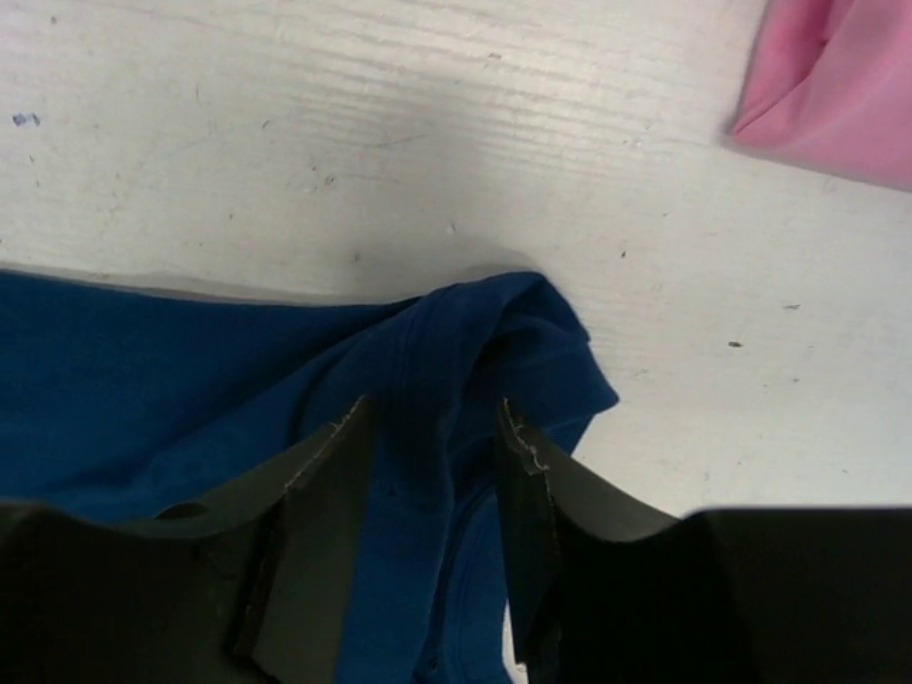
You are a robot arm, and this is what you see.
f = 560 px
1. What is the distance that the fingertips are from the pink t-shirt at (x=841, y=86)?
12.7 centimeters in a straight line.
